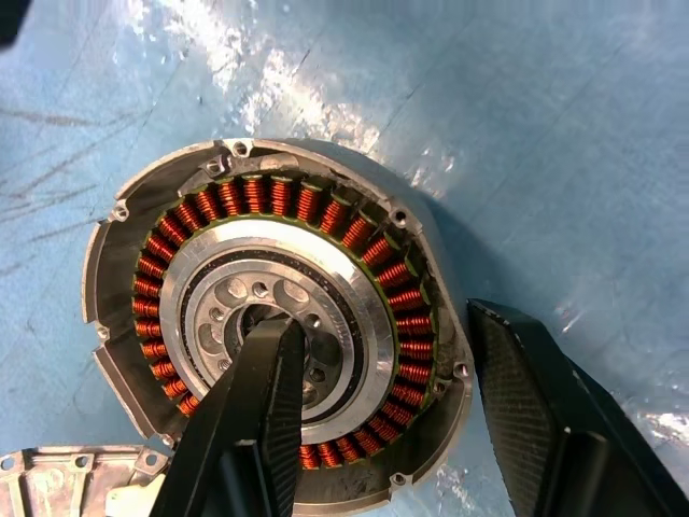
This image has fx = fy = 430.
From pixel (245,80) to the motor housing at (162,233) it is 51 millimeters.
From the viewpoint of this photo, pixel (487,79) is 99 millimeters away.
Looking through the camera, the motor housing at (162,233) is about 105 millimeters away.
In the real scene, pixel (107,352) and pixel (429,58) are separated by 113 millimeters, point to point.
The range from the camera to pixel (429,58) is 103 millimeters.
